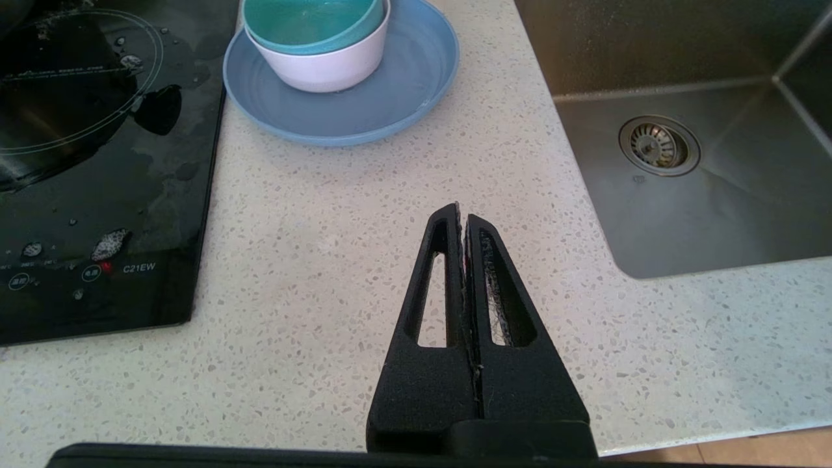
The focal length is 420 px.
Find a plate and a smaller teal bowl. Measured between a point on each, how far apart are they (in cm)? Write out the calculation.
Plate: at (353, 116), depth ≈ 36.3 cm
Smaller teal bowl: at (296, 26), depth ≈ 37.5 cm
Difference across the image ≈ 10.0 cm
Depth difference = 37.5 − 36.3 = 1.2 cm
Straight-line distance = √(difference across the image² + depth difference²) = √(10.0² + 1.2²) = 10.1 cm
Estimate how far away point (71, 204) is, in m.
0.325
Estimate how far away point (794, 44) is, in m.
0.628
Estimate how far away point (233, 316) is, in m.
0.285
